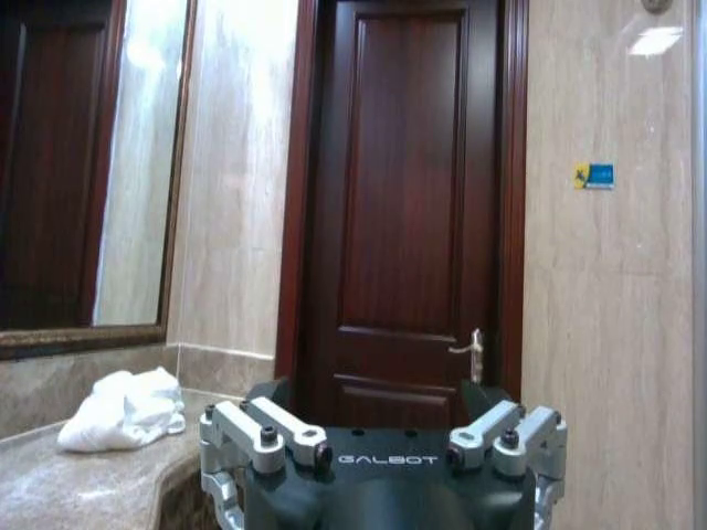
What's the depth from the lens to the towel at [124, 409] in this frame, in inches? 30.7 inches
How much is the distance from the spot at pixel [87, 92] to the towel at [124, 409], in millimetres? 1147 millimetres
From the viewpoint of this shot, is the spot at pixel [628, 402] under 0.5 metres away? no
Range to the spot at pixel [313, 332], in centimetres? 134.7 centimetres
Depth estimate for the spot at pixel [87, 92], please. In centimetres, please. 142.9 centimetres
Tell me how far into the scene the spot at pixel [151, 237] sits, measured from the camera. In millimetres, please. 1324 millimetres
